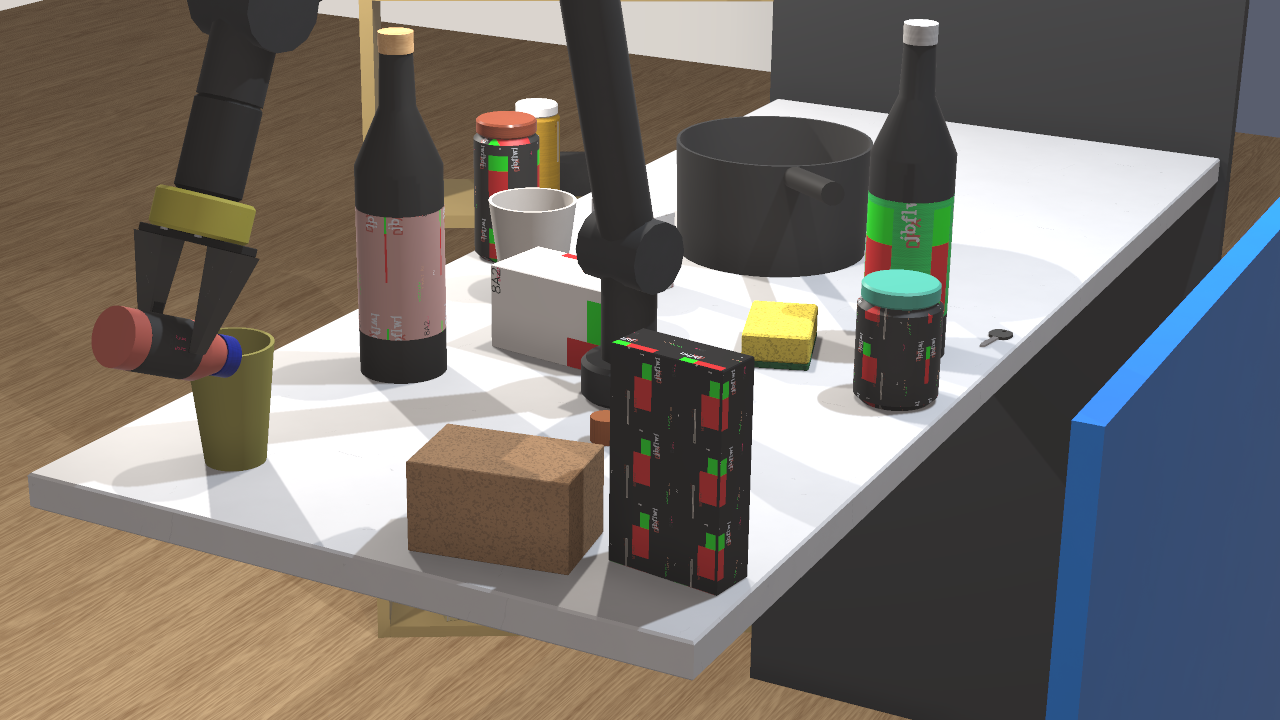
Distance of the spot at pixel column 1151, row 170 from camera < 2 m? Return JSON.
=> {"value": false}
Distance of the bottle at column 400, row 230 from camera < 1.5 m? Return JSON.
=> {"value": false}
Distance of the box at column 505, row 498 from camera < 0.7 m? Return JSON.
=> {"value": false}
Distance of the spot at pixel column 496, row 104 from camera < 16 m? Return JSON.
=> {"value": true}
